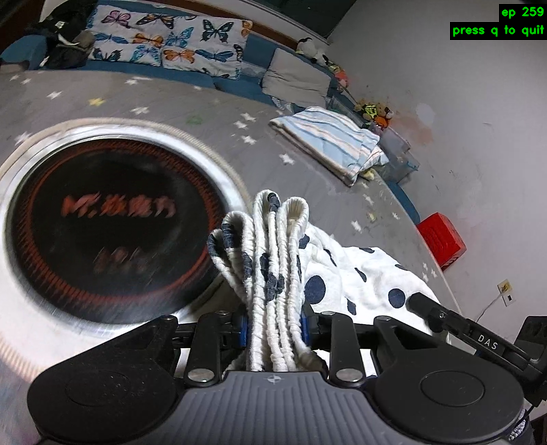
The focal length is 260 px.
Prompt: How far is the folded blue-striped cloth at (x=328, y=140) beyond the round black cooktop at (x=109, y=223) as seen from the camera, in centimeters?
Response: It's 28.0 centimeters farther away.

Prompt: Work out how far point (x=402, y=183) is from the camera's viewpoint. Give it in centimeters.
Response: Close to 183.9 centimeters.

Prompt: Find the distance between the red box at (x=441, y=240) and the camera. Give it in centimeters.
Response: Its depth is about 128.2 centimeters.

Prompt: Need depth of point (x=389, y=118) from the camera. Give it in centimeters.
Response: Looks like 186.4 centimeters.

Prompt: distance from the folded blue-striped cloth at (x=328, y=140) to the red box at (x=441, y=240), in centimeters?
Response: They're about 121.8 centimeters apart.

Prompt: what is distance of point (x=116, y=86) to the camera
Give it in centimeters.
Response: Point (x=116, y=86) sits about 30.6 centimeters away.

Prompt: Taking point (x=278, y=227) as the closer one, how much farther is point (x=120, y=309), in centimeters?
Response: About 2.8 centimeters.

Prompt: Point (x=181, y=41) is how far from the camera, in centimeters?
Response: About 121.4 centimeters.

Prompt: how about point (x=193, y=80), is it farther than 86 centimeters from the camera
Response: yep

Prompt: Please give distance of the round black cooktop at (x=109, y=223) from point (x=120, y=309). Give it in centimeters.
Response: The distance is about 8.1 centimeters.

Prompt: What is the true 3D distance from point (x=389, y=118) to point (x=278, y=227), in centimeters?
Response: It's about 225.8 centimeters.

